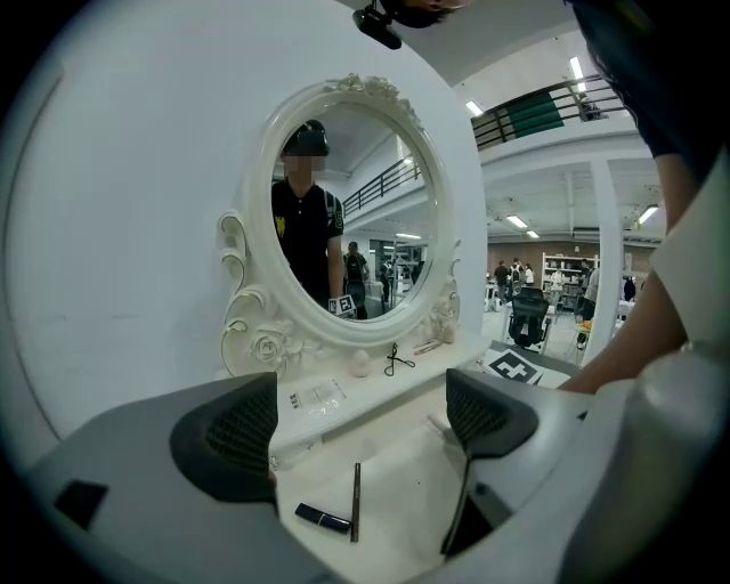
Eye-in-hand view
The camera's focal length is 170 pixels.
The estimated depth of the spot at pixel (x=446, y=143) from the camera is 51.8 cm.
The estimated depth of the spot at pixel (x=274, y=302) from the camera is 29.0 cm.
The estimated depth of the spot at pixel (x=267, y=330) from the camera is 28.6 cm.
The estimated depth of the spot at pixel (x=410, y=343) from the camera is 48.3 cm.
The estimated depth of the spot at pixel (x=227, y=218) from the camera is 22.5 cm.
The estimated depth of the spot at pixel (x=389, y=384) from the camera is 33.3 cm.
